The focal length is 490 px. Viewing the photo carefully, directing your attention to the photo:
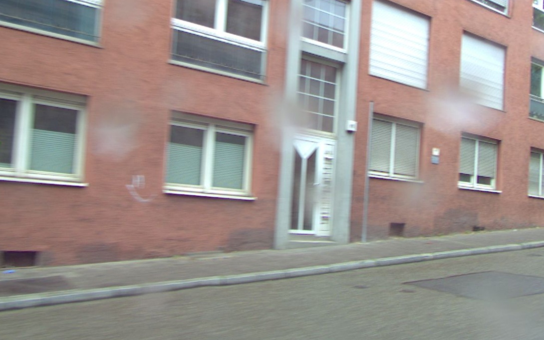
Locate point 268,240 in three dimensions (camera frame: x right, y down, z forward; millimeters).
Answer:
(-94, 1419, 10368)

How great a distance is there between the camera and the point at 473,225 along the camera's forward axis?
1505 cm

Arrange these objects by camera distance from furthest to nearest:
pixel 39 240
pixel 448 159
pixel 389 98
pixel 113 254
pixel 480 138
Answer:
pixel 480 138, pixel 448 159, pixel 389 98, pixel 113 254, pixel 39 240

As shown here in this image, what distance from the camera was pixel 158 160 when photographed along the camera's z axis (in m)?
8.84

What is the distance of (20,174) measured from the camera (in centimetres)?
755

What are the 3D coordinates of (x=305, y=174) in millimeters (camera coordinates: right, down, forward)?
(806, 104, 12485)

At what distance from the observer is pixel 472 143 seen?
15.0 m

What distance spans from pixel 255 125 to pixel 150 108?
2347mm

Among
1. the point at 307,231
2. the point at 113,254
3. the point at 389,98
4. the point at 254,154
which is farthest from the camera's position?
the point at 389,98

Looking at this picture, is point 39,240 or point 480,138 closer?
point 39,240

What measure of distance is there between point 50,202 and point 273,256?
158 inches

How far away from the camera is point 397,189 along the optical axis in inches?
505

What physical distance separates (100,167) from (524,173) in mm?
13861

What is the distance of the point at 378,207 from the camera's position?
40.7 ft

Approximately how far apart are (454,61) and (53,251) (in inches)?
461

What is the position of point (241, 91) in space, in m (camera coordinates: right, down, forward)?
(-0.64, -1.54, 9.96)

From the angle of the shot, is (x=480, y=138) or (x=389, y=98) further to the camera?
(x=480, y=138)

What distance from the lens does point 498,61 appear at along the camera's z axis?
15.8 m

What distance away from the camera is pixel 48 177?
25.8 feet

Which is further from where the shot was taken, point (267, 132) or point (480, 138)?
point (480, 138)

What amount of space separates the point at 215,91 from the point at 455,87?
7789 millimetres

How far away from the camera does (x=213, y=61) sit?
9.69 metres

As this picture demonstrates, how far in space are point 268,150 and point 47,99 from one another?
4481mm
